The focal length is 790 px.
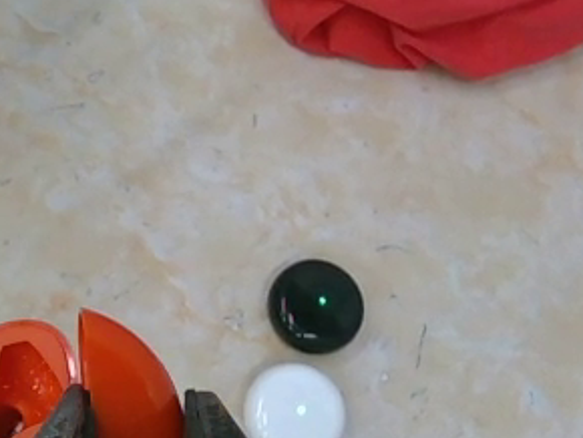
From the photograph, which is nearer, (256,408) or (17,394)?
(17,394)

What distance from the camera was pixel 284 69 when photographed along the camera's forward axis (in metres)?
0.47

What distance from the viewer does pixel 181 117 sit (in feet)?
1.43

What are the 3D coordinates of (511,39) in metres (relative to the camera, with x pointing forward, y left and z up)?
(0.486, -0.124, 0.102)

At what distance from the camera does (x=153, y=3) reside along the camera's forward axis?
18.05 inches

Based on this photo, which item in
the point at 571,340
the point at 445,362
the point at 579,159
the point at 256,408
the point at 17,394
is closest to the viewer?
the point at 17,394

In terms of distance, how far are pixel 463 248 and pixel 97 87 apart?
221 mm

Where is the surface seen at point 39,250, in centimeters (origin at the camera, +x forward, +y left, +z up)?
(38.1, 12.6, -1.5)

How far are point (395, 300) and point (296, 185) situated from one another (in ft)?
0.27

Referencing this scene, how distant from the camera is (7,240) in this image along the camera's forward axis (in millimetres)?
377

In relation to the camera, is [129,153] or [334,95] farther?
[334,95]

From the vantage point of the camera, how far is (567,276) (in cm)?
47.2

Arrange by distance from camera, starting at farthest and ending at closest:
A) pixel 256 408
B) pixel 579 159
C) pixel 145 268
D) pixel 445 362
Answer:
pixel 579 159 > pixel 445 362 > pixel 145 268 > pixel 256 408

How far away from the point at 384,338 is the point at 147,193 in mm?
146

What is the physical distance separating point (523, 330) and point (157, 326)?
0.664 ft

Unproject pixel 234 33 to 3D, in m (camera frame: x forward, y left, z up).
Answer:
(0.467, 0.034, 0.107)

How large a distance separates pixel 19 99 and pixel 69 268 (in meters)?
0.10

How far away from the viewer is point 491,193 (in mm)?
478

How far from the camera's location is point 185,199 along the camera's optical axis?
41.7 cm

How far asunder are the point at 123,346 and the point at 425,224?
13.24 inches

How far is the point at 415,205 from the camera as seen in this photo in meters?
0.46

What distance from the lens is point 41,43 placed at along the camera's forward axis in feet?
1.40

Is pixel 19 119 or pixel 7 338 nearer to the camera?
pixel 7 338
